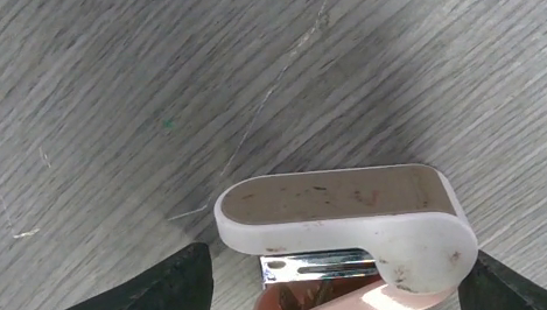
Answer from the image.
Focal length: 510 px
the spot at pixel [442, 232] camera depth ... 117 mm
direct distance the spot at pixel [332, 65]–the spot at pixel [287, 279] ... 57 mm
the spot at pixel [332, 65] z distance from camera ... 131 mm
depth reading for the spot at pixel [315, 143] ... 140 mm
sensor-to-spot at pixel [309, 161] distance ... 142 mm
the spot at pixel [118, 37] camera distance ... 132 mm
distance the spot at pixel [118, 37] to the spot at pixel [442, 232] ... 92 mm
the spot at pixel [310, 248] range from camera ... 122 mm
